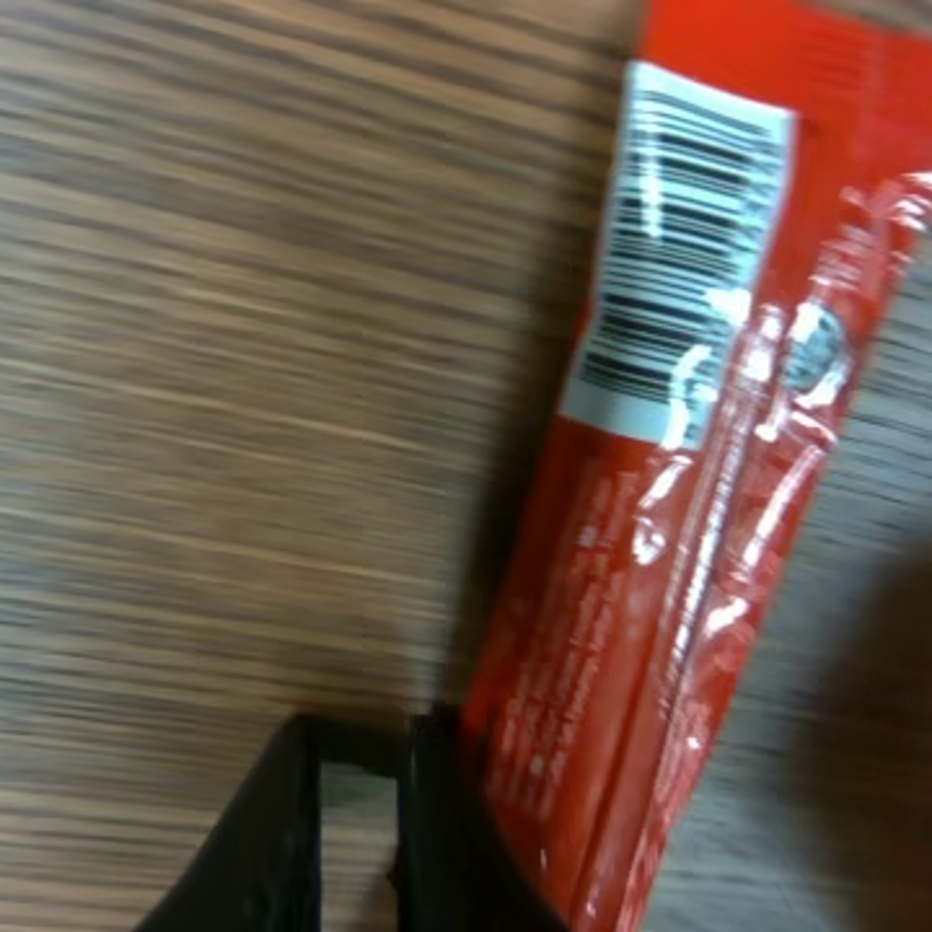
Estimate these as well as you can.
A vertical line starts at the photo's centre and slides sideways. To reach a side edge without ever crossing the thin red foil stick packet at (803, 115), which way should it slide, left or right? Left.
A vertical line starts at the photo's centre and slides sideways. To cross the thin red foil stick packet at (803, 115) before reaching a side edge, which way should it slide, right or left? Right.
